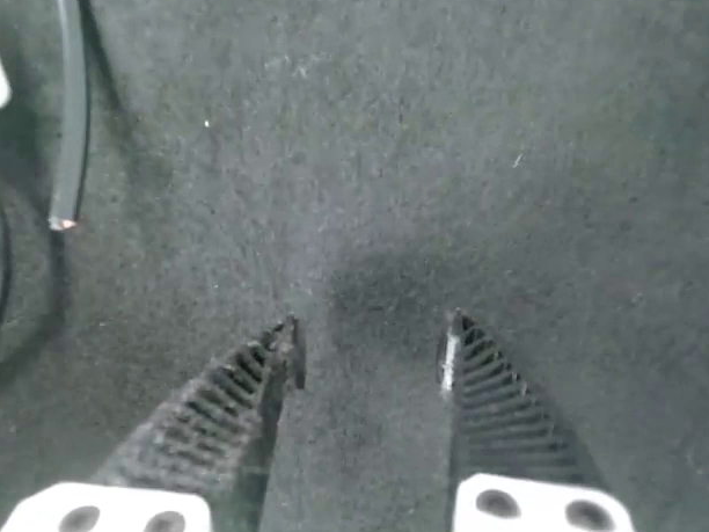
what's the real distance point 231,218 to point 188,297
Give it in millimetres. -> About 24 millimetres
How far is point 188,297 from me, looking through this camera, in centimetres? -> About 13.5 centimetres
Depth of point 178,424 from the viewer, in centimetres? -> About 8.9 centimetres
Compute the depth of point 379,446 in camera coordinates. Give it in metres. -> About 0.142 metres
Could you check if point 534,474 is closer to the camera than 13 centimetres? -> Yes
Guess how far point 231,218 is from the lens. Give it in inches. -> About 5.1 inches
